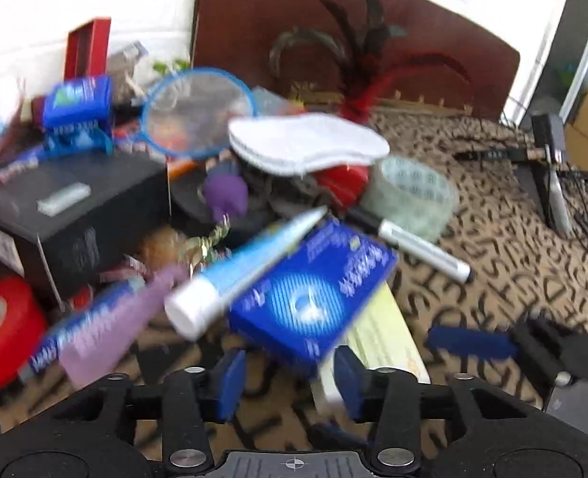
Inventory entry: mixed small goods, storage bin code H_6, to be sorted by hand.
Question: Need depth of the blue medicine box at (316, 289) from the camera. Report lengths in millimetres. Just the number.
Answer: 194

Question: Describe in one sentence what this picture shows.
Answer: A robot gripper is poised over a cluttered pile of small boxes, a tube, tape rolls and other odds and ends on a spotted surface.

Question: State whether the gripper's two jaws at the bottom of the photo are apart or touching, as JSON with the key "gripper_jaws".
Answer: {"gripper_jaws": "apart"}

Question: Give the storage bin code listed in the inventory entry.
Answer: H_6

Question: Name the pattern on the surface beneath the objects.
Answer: Dark animal-print spots on tan

Question: The surface at (493, 326) — depth? Report lengths in millimetres. Just the number.
Answer: 247

